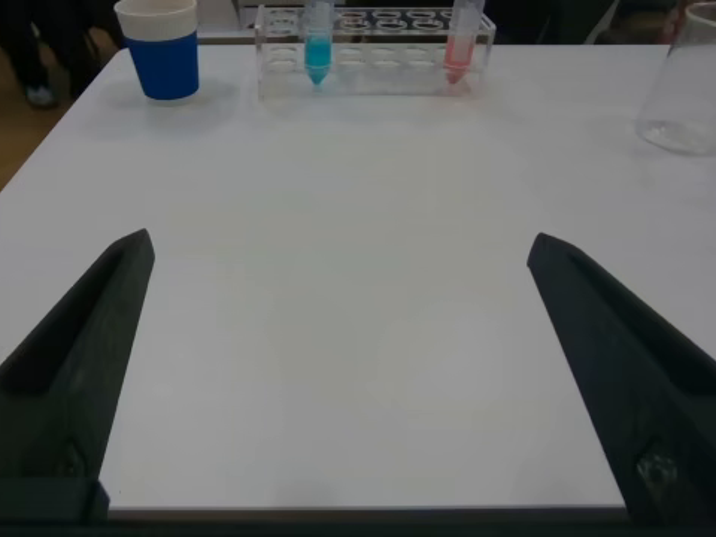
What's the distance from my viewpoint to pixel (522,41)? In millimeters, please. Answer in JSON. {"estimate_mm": 1141}
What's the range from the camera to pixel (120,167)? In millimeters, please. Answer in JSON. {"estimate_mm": 392}
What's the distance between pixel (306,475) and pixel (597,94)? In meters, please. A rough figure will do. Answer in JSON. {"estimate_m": 0.52}
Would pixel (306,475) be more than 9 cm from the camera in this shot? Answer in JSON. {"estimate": true}
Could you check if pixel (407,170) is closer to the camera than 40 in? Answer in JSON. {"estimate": true}
